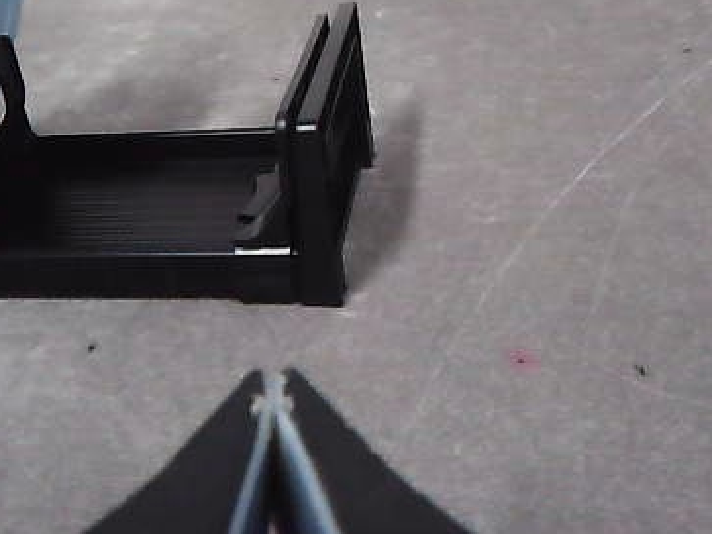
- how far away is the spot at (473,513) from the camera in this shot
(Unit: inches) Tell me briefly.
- It's about 10.3 inches away.
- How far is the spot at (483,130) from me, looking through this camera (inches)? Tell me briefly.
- 17.3 inches, roughly.
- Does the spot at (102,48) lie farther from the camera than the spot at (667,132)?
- Yes.
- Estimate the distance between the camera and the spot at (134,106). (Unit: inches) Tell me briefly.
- Looks like 20.2 inches.
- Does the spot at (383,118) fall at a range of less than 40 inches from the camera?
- Yes.
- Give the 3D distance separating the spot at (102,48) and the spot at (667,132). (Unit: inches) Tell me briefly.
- Roughly 14.6 inches.
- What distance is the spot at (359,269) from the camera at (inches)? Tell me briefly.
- The camera is 14.1 inches from the spot at (359,269).
